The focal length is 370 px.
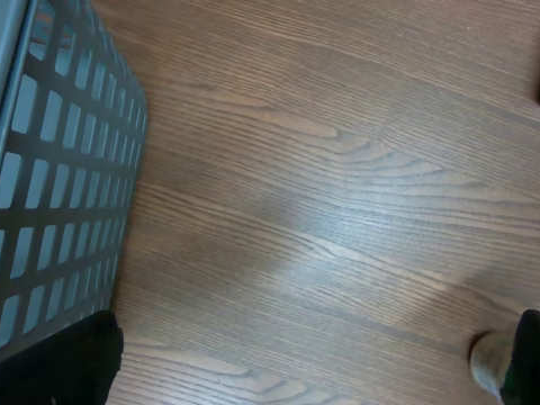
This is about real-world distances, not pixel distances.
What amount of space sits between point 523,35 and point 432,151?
0.183 m

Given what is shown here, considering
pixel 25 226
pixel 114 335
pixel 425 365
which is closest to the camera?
pixel 114 335

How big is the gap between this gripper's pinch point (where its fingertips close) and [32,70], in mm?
160

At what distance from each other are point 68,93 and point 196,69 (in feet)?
0.745

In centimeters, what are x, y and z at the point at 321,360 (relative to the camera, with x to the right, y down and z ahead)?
(5.7, 17.6, 40.2)

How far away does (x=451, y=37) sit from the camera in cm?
41.3

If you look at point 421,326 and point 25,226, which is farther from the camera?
point 421,326

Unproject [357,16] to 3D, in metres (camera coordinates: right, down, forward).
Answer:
(0.101, -0.215, 0.414)

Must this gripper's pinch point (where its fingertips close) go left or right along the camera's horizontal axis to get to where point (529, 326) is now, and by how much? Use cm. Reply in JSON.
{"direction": "right", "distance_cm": 5.0}

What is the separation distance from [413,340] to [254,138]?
0.951 feet

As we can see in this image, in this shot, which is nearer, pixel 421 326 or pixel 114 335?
pixel 114 335

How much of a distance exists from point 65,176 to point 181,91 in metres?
0.219

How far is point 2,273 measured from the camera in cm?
17.4

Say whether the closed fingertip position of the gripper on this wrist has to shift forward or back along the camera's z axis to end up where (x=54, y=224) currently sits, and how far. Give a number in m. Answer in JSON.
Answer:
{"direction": "forward", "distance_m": 0.126}

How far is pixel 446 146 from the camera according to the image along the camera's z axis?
409 mm

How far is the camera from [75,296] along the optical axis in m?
0.279

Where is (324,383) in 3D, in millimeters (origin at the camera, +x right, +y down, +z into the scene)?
(61, 201, 401)

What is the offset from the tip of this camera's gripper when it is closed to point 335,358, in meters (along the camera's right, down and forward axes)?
(0.067, 0.140, 0.307)

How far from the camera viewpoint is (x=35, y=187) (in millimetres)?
191

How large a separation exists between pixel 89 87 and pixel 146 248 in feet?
0.694

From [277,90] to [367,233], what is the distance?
0.190m

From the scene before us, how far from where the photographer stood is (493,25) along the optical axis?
41.2cm

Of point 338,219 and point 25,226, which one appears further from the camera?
point 338,219

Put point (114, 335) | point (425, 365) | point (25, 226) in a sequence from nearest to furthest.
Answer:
point (114, 335) → point (25, 226) → point (425, 365)

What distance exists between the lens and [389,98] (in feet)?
1.347

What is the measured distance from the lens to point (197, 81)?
413 mm

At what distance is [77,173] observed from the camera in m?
0.238
